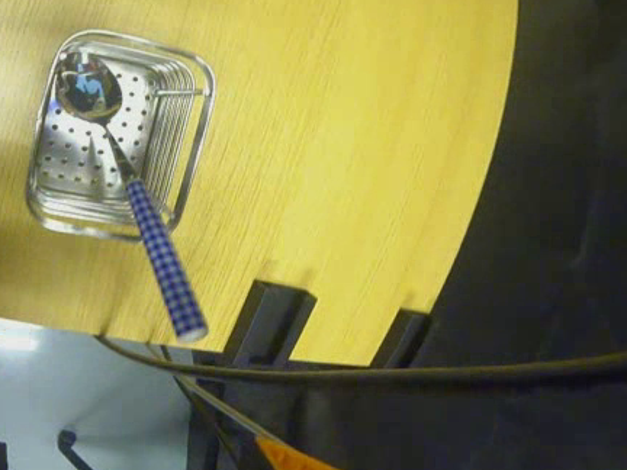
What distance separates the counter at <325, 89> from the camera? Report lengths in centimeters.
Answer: 35.3 centimeters
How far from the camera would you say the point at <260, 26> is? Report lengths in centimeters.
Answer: 31.2 centimeters
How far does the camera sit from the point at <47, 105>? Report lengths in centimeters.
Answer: 23.3 centimeters
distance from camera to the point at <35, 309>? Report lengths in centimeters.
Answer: 28.5 centimeters
